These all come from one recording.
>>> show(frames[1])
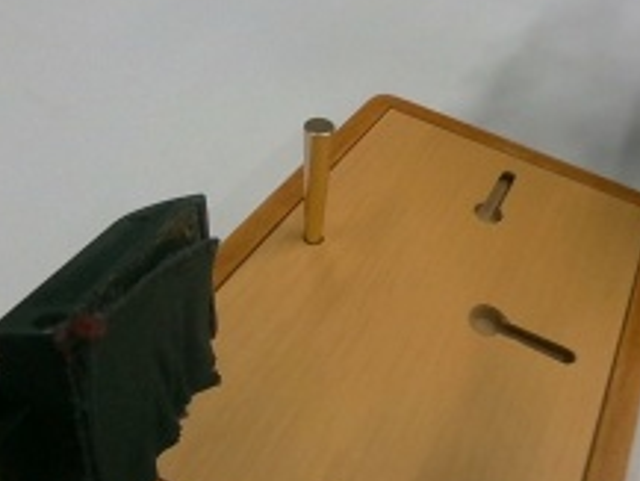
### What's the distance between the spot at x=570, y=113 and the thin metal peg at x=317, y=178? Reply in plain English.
The distance is about 17.0 cm.

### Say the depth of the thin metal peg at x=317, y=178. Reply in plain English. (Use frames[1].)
The camera is 17.5 cm from the thin metal peg at x=317, y=178.

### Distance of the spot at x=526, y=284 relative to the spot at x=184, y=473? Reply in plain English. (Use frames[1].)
Roughly 10.5 cm.

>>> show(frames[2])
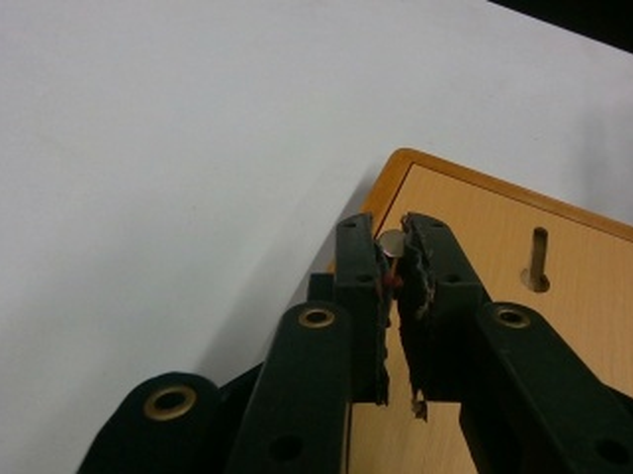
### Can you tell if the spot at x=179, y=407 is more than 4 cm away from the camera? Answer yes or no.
yes

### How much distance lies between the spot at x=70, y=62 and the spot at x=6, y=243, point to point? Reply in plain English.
I'd say 10.2 cm.

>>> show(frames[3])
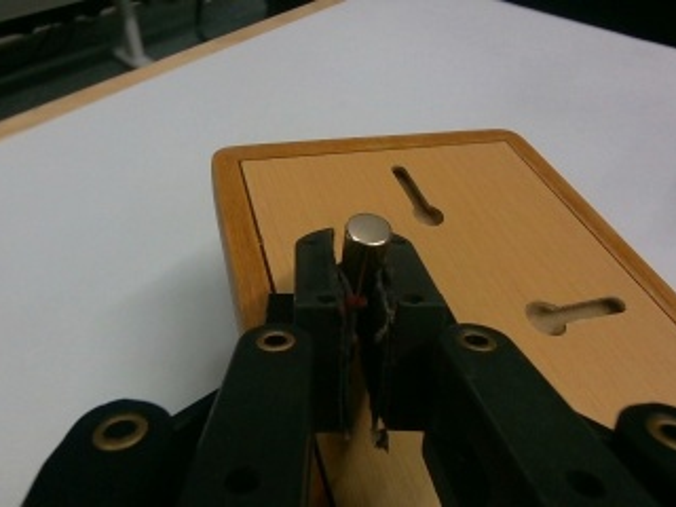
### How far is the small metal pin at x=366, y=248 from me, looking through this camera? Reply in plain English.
Around 8.9 cm.

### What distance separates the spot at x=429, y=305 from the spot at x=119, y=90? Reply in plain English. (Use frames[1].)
Estimated: 17.3 cm.

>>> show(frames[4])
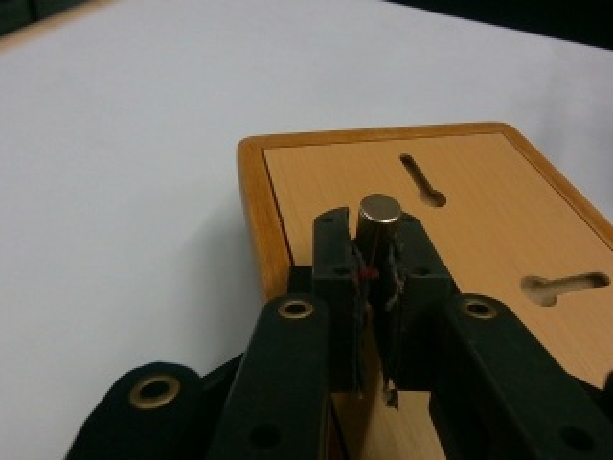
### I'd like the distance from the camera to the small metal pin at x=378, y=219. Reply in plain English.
About 8.9 cm.

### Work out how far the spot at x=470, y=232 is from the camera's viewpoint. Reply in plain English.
The spot at x=470, y=232 sits about 12.4 cm away.

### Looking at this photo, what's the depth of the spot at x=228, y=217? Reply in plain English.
Approximately 19.5 cm.

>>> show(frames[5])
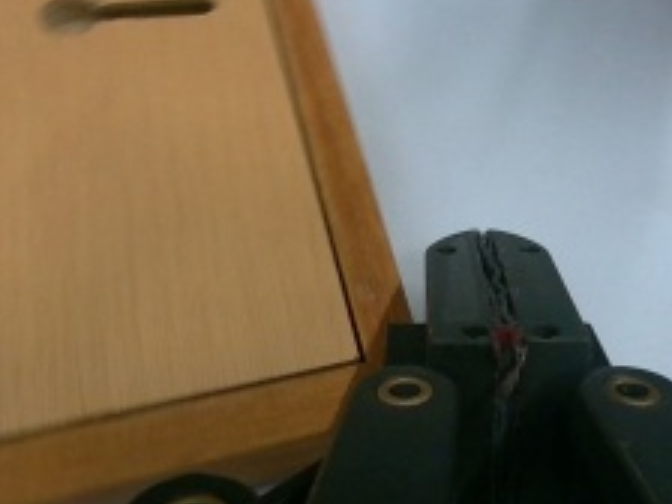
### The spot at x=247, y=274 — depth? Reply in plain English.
It's roughly 10.1 cm from the lens.

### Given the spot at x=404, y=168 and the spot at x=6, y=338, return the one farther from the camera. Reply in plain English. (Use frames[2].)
The spot at x=404, y=168 is the more distant one.

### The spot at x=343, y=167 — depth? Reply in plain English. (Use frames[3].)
It's 15.7 cm away.

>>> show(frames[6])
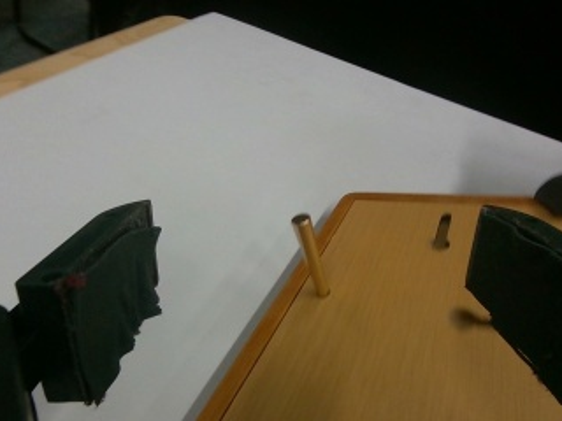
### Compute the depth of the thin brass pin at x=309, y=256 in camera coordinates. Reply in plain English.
About 16.6 cm from the camera.

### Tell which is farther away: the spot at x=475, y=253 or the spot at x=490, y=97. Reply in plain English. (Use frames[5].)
The spot at x=490, y=97 lies farther out.

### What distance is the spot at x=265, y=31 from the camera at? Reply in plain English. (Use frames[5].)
13.8 cm, roughly.

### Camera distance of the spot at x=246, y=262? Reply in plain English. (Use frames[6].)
It's roughly 20.7 cm from the lens.

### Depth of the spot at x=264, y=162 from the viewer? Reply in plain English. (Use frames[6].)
Its depth is about 27.2 cm.

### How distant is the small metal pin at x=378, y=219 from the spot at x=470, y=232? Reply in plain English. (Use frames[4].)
I get 4.9 cm.

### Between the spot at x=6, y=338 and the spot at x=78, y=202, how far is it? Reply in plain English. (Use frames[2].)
5.2 cm

